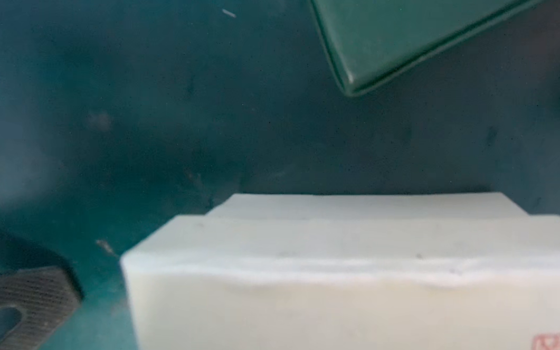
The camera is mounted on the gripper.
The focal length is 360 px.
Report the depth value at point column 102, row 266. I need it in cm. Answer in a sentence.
From the lens, point column 102, row 266 is about 13.6 cm away.

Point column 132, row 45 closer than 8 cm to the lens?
no

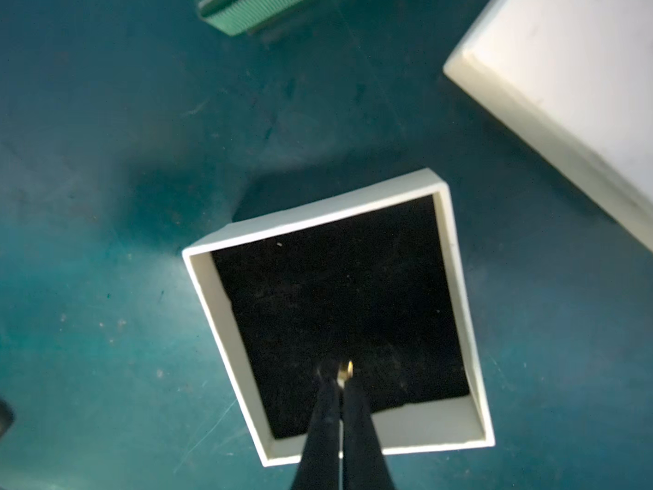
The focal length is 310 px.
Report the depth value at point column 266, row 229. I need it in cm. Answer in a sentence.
From the lens, point column 266, row 229 is about 10.3 cm away.

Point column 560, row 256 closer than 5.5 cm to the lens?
no

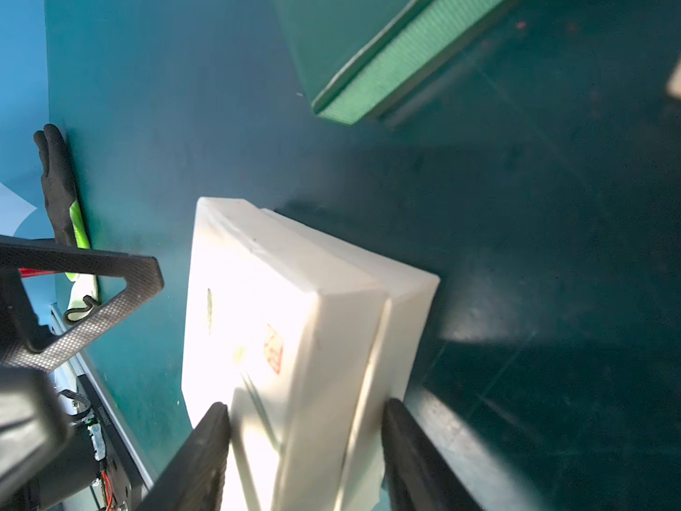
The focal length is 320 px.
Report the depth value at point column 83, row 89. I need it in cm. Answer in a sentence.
From the lens, point column 83, row 89 is about 29.6 cm away.

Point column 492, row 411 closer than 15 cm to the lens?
yes

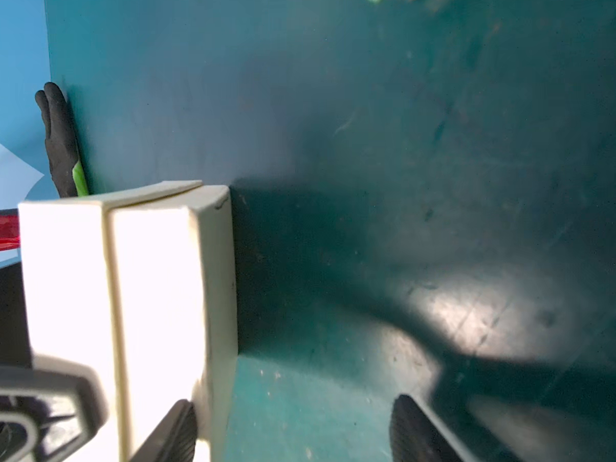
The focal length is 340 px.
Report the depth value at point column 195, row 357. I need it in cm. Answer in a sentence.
From the lens, point column 195, row 357 is about 9.6 cm away.

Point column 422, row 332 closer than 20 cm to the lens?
yes

